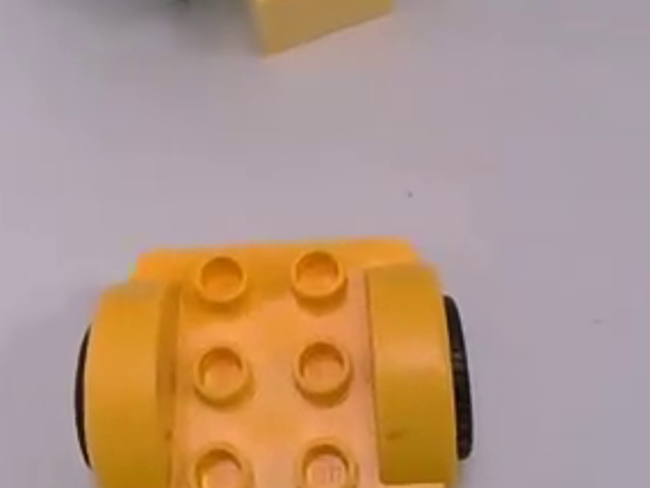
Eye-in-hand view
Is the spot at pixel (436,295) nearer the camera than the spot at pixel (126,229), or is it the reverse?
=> spot at pixel (436,295)
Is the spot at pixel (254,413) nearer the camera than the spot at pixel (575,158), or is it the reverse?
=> spot at pixel (254,413)
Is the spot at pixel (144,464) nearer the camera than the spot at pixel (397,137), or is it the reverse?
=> spot at pixel (144,464)
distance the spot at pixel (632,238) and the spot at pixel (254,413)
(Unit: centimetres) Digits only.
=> 8
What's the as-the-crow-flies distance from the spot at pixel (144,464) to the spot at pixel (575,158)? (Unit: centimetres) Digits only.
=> 10
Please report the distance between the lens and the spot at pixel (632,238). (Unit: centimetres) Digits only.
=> 17
